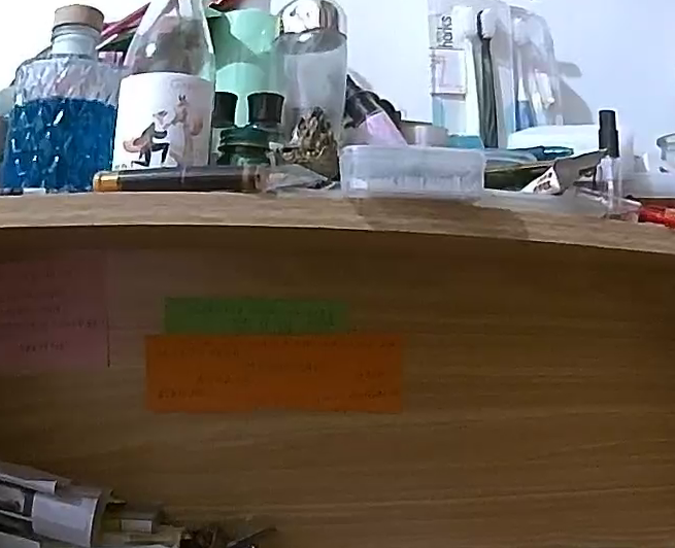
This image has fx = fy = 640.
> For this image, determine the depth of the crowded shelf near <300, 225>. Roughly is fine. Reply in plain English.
280 millimeters.
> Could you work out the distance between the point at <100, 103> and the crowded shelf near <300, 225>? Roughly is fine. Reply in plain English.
Around 131 millimeters, point to point.
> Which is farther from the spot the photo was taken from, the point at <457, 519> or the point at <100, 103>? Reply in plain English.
The point at <457, 519> is farther.
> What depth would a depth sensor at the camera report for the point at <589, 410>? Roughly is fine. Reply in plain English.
Maybe 534 millimeters.
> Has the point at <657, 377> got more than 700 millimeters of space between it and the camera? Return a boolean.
False
